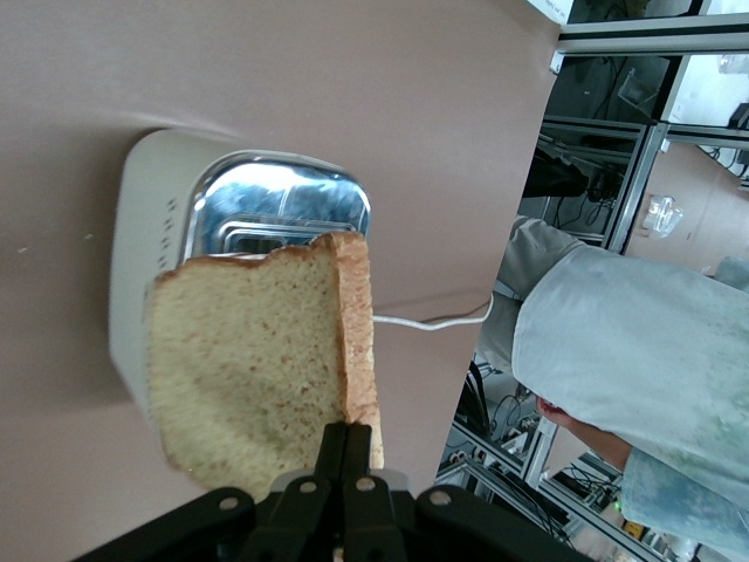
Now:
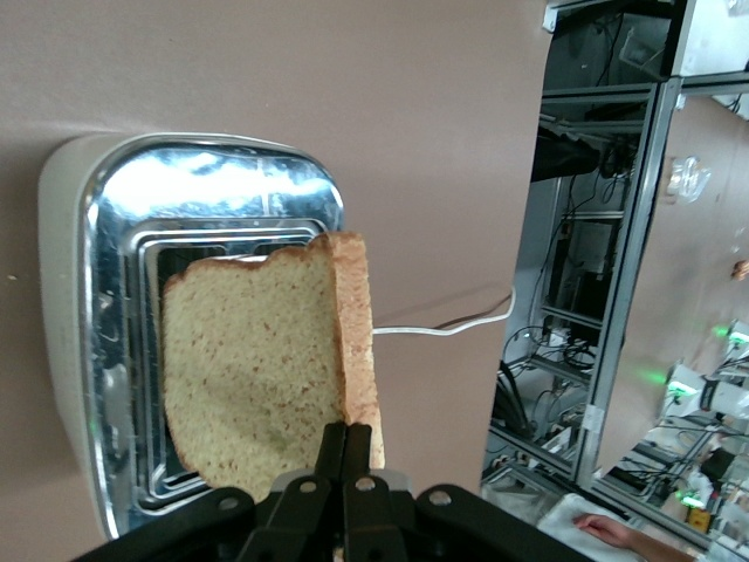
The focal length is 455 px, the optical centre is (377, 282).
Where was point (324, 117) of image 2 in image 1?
[353, 129]
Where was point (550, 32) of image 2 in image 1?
[555, 73]
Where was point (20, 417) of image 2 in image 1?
[76, 351]
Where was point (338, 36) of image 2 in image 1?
[374, 62]
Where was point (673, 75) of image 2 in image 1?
[662, 120]
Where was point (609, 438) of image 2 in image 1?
[559, 443]
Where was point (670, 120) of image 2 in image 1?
[653, 160]
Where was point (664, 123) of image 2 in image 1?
[648, 162]
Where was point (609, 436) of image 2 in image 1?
[559, 441]
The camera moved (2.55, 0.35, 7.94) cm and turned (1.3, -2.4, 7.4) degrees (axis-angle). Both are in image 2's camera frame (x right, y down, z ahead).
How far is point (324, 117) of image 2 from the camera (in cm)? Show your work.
In image 1: (353, 129)
Lens distortion: small
Corrected for the turn = (353, 129) rotated by (-1.3, 2.4, -7.4) degrees = (353, 144)
Parallax in x = 353 - 324 = 29 px
Pixels from centre = 353 - 377 = -24 px
Depth = (focal length * move right - pixels from centre * move ahead) / parallax = (455 * 2.55 - (-24) * 7.94) / 29 = (1160.25 - (-190.56)) / 29 = 1350.81 / 29 = 46.6 cm
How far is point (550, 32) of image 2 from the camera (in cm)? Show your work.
In image 1: (555, 73)
Lens distortion: small
Corrected for the turn = (555, 73) rotated by (-1.3, 2.4, -7.4) degrees = (547, 60)
Parallax in y = 60 - 32 = 28 px
Pixels from centre = 60 - 282 = -222 px
Depth = (focal length * move down - pixels from centre * move ahead) / parallax = (455 * 0.35 - (-222) * 7.94) / 28 = (159.25 - (-1762.68)) / 28 = 1921.93 / 28 = 68.6 cm
